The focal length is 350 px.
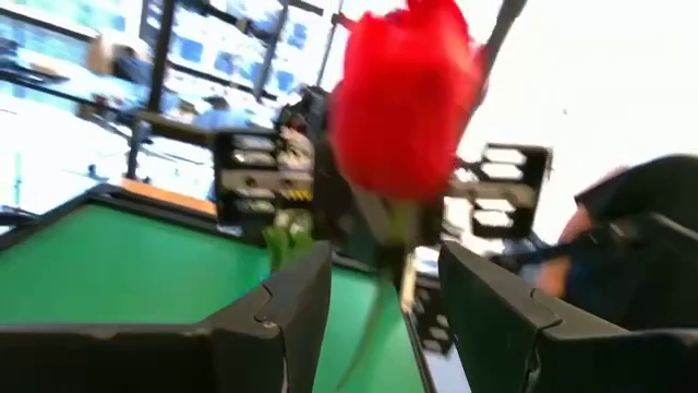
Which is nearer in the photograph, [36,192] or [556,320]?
[556,320]

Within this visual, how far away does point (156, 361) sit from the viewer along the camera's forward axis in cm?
3.5

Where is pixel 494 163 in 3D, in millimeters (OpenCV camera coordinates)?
(79, -21, 196)

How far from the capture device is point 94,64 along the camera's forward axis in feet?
9.598

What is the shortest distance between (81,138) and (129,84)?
734mm

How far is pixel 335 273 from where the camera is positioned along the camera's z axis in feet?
2.840

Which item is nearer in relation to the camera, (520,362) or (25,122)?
(520,362)

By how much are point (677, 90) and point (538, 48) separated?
1.193 meters

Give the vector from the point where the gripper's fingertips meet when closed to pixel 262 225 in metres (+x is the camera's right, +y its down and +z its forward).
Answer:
(-0.062, -0.005, 0.095)

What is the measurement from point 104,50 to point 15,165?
1124mm

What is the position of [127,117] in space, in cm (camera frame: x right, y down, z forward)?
(-132.2, -48.7, 205.6)

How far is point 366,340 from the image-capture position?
0.674m

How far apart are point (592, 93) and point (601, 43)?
41.4cm

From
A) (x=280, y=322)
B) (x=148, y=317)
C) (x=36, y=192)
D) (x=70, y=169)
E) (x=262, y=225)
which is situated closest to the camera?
(x=280, y=322)

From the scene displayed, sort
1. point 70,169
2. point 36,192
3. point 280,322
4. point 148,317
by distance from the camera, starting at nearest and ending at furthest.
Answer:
point 280,322 < point 148,317 < point 36,192 < point 70,169

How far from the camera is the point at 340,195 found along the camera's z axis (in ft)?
0.589

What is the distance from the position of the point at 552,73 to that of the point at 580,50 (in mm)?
276

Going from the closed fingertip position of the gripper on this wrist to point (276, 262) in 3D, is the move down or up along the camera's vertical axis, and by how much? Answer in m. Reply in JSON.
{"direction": "down", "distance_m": 0.061}

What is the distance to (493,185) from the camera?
19.8cm

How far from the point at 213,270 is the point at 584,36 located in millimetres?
3588

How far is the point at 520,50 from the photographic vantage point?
3122 mm

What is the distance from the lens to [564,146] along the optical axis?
326.8cm

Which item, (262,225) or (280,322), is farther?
(262,225)

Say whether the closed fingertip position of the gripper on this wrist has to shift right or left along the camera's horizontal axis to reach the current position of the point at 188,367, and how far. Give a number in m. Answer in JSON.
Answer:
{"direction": "left", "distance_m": 0.027}

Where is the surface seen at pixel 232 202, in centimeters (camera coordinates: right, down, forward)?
(-6.5, 0.1, 19.3)

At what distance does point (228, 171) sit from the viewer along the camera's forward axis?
19.1 cm

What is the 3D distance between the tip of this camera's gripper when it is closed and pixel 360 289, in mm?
749
